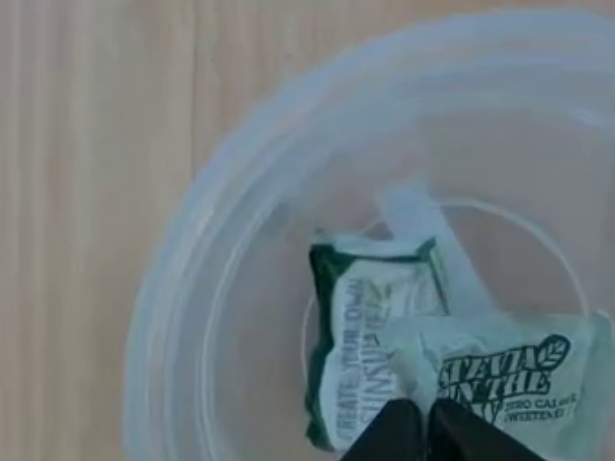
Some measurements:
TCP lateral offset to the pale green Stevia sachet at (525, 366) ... 24 millimetres to the right.
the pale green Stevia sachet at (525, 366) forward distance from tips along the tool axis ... 15 millimetres.
